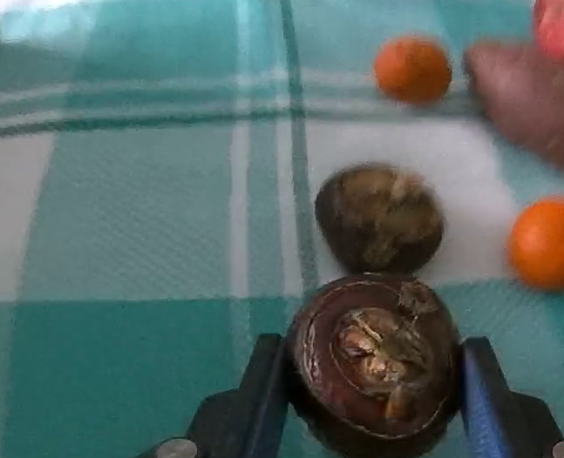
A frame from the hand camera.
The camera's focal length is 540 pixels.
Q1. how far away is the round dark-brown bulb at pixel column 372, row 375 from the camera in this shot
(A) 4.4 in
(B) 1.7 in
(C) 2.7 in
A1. (A) 4.4 in

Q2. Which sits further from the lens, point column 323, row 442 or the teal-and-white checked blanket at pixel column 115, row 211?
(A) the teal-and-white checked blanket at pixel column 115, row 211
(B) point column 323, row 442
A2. (A) the teal-and-white checked blanket at pixel column 115, row 211

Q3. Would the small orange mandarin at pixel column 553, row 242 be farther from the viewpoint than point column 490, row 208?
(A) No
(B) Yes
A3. (A) No

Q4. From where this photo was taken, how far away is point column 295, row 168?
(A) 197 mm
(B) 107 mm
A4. (A) 197 mm

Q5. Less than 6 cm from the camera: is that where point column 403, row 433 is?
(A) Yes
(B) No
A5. (B) No

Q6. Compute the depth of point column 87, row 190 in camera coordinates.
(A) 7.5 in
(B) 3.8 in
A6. (A) 7.5 in

